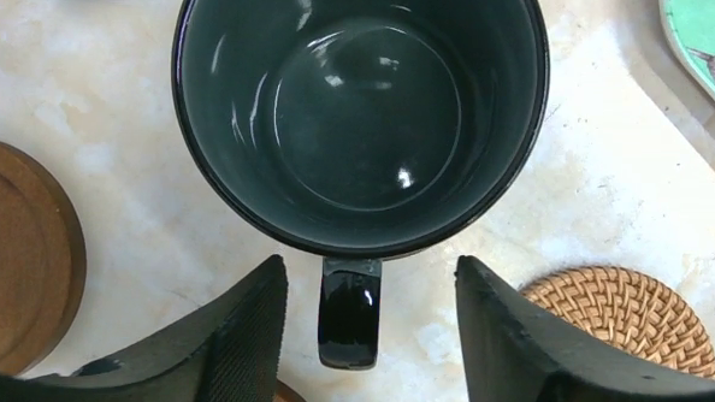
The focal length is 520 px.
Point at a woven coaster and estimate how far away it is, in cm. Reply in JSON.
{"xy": [608, 299], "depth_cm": 21.2}
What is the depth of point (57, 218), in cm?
21.2
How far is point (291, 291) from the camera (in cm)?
21.9
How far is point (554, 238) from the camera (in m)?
0.217
